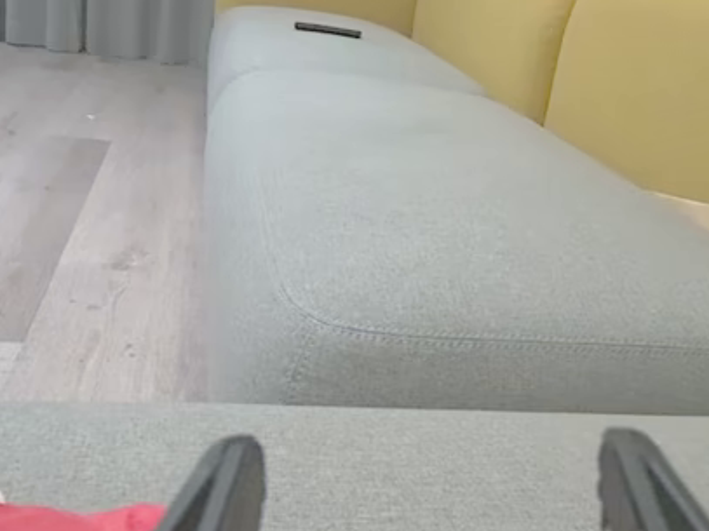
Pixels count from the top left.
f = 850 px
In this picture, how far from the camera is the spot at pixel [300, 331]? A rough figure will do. Roughly 0.64 meters from the viewpoint.
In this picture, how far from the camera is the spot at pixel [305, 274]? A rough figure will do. Roughly 0.69 meters from the viewpoint.
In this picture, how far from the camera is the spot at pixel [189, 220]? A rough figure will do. Roughly 1.82 meters from the viewpoint.
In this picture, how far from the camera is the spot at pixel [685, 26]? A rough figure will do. Roughly 1.22 meters from the viewpoint.
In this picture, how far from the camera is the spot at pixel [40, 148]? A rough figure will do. Roughly 2.19 meters from the viewpoint.
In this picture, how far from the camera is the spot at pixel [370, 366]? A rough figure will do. Roughly 0.62 meters from the viewpoint.
